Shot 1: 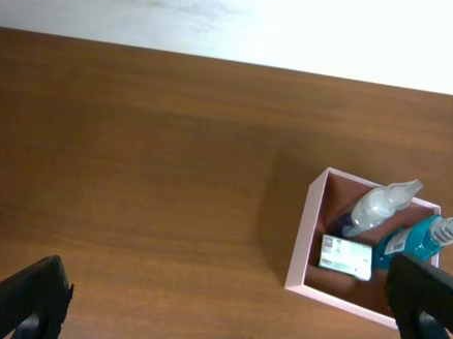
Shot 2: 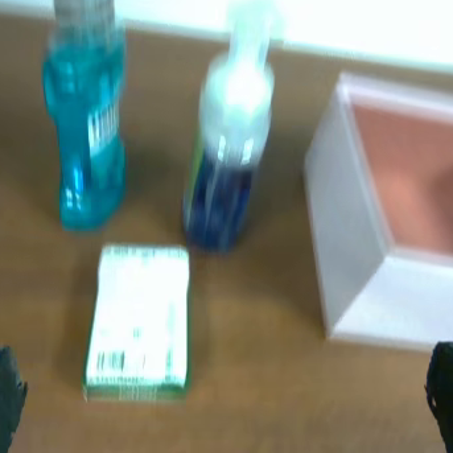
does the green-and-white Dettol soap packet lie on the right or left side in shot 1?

right

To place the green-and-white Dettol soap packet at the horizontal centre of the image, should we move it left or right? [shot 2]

right

